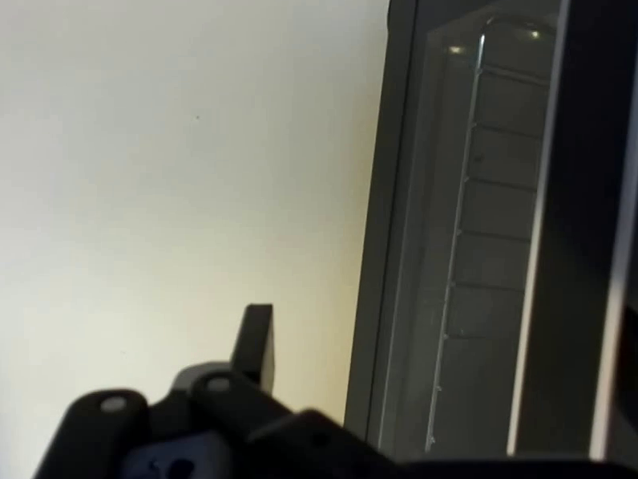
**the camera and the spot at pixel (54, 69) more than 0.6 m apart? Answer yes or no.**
No.

